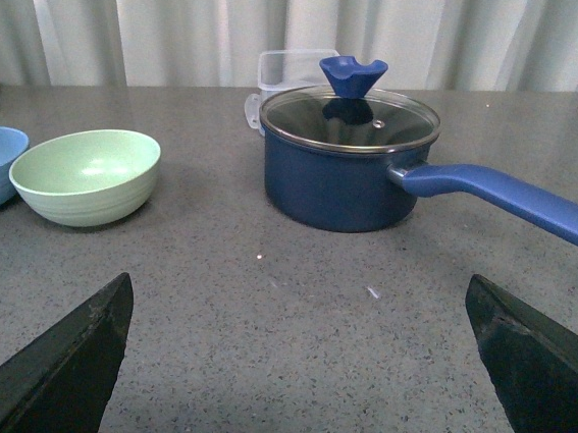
[request] With 7.9 cm more along my pointing direction, would I still be short of the long blue handle located at (556,214)?
[reply] yes
[request] Could you tell me how far to the left or right the long blue handle located at (556,214) is from the fingers?
[reply] right 16.5 cm
[request] What about the green bowl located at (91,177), within 60 cm of the jaw tips?
[reply] yes
